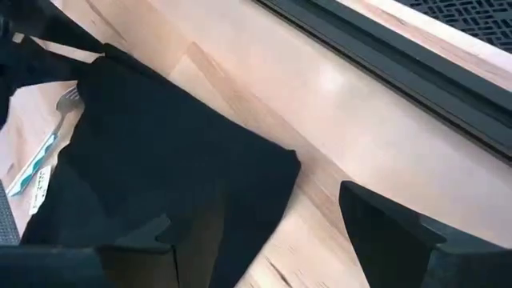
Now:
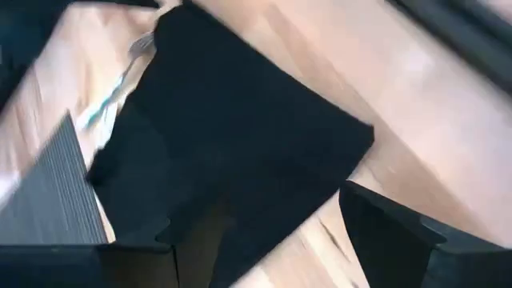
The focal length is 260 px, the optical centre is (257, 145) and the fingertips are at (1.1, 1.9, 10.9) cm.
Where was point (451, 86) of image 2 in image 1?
[365, 100]
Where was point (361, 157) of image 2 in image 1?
[294, 183]
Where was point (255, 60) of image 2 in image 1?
[183, 100]
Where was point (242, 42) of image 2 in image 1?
[171, 85]
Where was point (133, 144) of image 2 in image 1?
[68, 205]
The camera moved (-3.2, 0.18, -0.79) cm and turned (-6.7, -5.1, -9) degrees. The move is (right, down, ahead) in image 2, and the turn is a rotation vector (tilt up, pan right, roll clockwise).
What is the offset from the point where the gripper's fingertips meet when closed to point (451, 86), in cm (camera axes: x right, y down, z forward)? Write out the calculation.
Same point in image 1: (365, 100)
Lens distortion: small
With the camera's turn undone = (365, 100) rotated by (6.7, 5.1, 9) degrees = (405, 86)
Shift in x = 405 − 451 = -46 px
Pixels from centre = 405 − 257 = 148 px
Depth = (focal length × move right − pixels from centre × move ahead) ÷ shift = (260 × (-3.2) − 148 × (-0.79)) ÷ (-46) = (-832 − (-116.92)) ÷ (-46) = -715.08 ÷ (-46) = 15.5 cm
Right of the camera ≈ 11.8 cm
Down from the camera ≈ -3.5 cm
Offset = (right, down, depth) − fingertips = (11.8, -3.5, 15.5) − (1.1, 1.9, 10.9) = (10.7, -5.4, 4.6) cm
Between the fingers? no
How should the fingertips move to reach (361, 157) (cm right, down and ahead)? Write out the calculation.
Same point in image 1: (294, 183)
Lens distortion: small
With the camera's turn undone = (294, 183) rotated by (6.7, 5.1, 9) degrees = (313, 160)
Shift in x = 313 − 361 = -48 px
Pixels from centre = 313 − 257 = 56 px
Depth = (focal length × move right − pixels from centre × move ahead) ÷ shift = (260 × (-3.2) − 56 × (-0.79)) ÷ (-48) = (-832 − (-44.24)) ÷ (-48) = -787.76 ÷ (-48) = 16.4 cm
Right of the camera = (x − centre x) × depth ÷ focal length = (361 − 257) × 16.4 ÷ 260 = 6.6 cm
Down from the camera = (y − centre y) × depth ÷ focal length = (157 − 145) × 16.4 ÷ 260 = 0.8 cm
Offset = (right, down, depth) − fingertips = (6.6, 0.8, 16.4) − (1.1, 1.9, 10.9) = (5.5, -1.1, 5.5) cm
Between the fingers? no
